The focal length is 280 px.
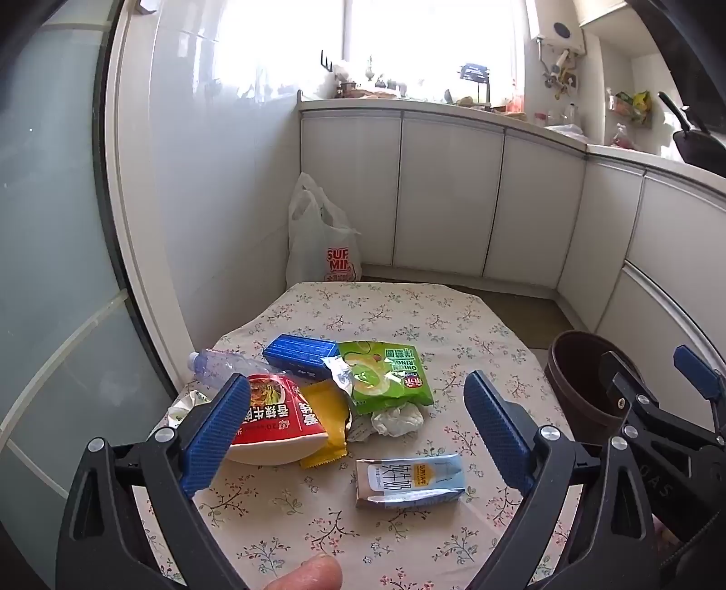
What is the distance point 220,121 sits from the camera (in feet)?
1.709

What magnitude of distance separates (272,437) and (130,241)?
0.295m

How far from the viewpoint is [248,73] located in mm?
546

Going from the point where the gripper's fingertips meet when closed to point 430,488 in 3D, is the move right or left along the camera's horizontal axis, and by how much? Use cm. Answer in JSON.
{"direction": "right", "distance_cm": 8.0}

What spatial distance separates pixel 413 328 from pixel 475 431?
24.4 centimetres

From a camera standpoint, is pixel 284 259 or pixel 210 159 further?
pixel 284 259

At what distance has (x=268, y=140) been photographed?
30.16 inches

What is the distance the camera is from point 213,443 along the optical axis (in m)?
0.078

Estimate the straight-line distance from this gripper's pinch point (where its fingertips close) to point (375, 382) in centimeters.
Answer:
22.5

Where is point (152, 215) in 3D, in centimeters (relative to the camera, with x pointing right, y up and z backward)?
(-28.1, 11.7, -29.5)

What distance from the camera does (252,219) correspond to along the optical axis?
77.6 cm

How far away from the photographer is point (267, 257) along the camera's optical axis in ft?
2.983

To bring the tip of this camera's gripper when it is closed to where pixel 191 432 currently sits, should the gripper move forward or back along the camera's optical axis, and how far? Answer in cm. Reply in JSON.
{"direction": "back", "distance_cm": 5.9}

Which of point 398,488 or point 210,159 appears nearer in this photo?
point 398,488

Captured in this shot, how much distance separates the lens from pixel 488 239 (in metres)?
1.062

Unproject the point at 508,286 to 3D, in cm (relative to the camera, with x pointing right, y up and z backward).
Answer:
(69.3, 6.6, -115.3)

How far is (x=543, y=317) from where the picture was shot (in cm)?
103.1

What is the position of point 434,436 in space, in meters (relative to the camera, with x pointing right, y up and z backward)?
(0.103, -0.182, -0.332)

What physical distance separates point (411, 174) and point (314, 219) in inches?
16.32

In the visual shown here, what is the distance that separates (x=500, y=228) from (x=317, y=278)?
0.770 metres

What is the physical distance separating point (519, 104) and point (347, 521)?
189.2 cm

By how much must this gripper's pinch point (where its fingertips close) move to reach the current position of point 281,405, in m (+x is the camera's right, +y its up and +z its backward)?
(-0.084, -0.081, -0.155)

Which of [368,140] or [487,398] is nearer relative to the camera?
[487,398]

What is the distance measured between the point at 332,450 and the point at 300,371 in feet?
0.486

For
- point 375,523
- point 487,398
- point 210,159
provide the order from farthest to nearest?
point 210,159 → point 375,523 → point 487,398

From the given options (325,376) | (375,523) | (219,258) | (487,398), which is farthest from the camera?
(219,258)

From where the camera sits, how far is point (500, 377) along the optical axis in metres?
0.422
